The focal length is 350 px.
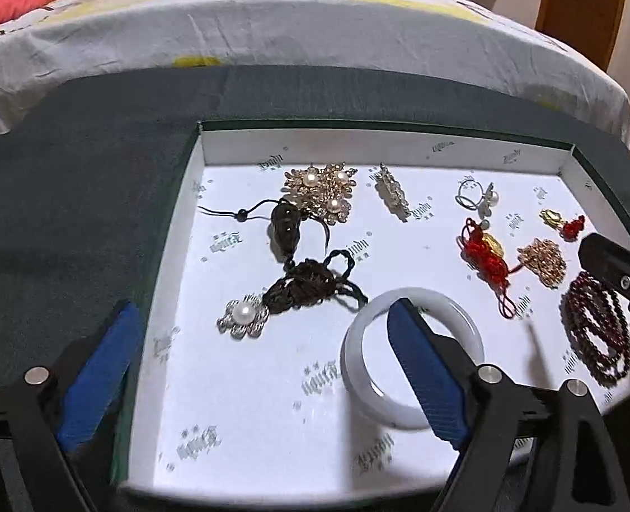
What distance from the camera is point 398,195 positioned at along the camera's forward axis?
222mm

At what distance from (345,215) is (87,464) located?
7.54 inches

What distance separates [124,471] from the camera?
90mm

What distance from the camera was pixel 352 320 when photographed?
0.167m

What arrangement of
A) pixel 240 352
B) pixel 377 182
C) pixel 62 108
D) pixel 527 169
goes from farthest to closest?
pixel 62 108 > pixel 527 169 > pixel 377 182 > pixel 240 352

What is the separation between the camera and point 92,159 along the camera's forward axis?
0.737 ft

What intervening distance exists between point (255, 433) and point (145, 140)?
233 mm

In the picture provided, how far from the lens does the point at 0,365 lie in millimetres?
118

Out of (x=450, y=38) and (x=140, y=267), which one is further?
(x=450, y=38)

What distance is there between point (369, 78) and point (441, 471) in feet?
1.364

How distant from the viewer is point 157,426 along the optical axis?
12.1cm

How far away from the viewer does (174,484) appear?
0.357 ft

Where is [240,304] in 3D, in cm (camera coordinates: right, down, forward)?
(-3.6, 2.4, 16.6)

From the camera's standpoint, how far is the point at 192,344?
149mm

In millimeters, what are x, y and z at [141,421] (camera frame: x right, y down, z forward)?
(-63, 66, 109)

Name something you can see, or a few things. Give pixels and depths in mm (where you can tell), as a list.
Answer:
- shallow white-lined tray (209, 411): 132 mm
- white bangle (353, 355)
- cloth-covered table (13, 243): 165 mm
- knotted cord (287, 226)
- bed (265, 19): 386 mm

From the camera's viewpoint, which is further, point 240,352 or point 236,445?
point 240,352

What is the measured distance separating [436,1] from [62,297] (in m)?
0.702
